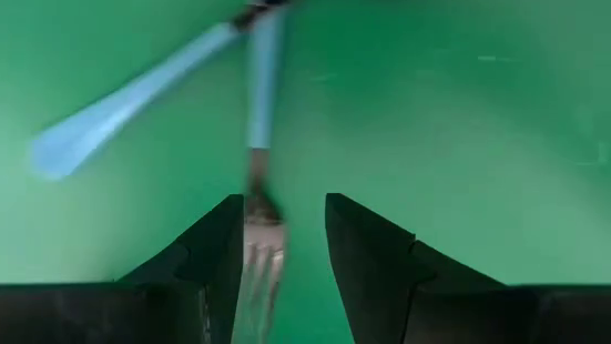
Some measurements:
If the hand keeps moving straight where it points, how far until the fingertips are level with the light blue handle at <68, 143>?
To be level with the light blue handle at <68, 143>, the gripper must still advance 4.0 cm.
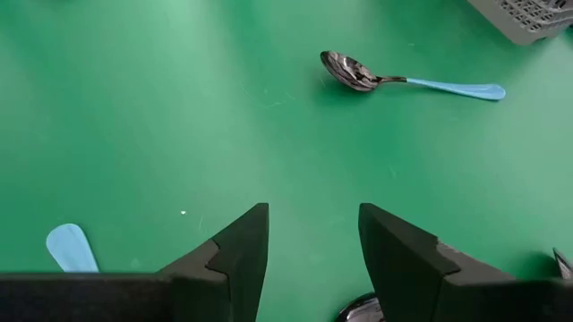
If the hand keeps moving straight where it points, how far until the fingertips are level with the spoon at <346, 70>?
To be level with the spoon at <346, 70>, the gripper must still advance 17.1 cm.
